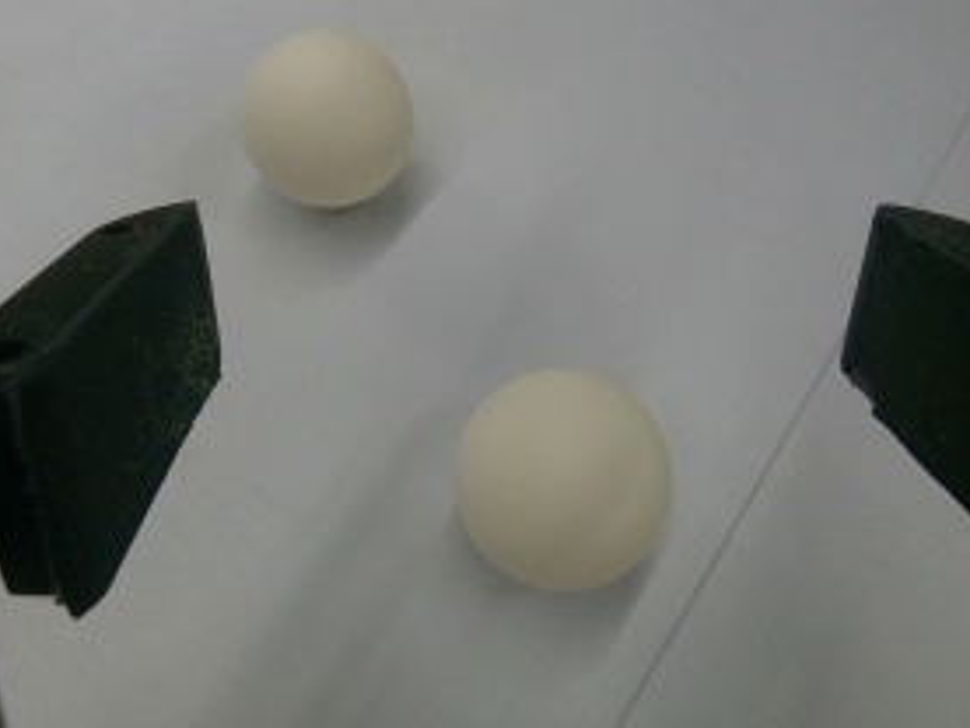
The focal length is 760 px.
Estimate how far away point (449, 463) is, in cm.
16.3
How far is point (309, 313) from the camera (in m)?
0.177
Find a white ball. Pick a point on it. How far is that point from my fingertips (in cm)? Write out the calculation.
Where the fingertips would meet: pixel (515, 275), depth ≈ 10.8 cm
White ball: pixel (562, 467), depth ≈ 12.6 cm
Forward = object depth − fingertip depth = 12.6 − 10.8 = 1.8 cm
Right of the fingertips ≈ 0.8 cm
Down from the fingertips ≈ 3.1 cm
Distance = √(forward² + right² + down²) = √(1.8² + 0.8² + 3.1²) = 3.7 cm
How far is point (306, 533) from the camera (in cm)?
15.5
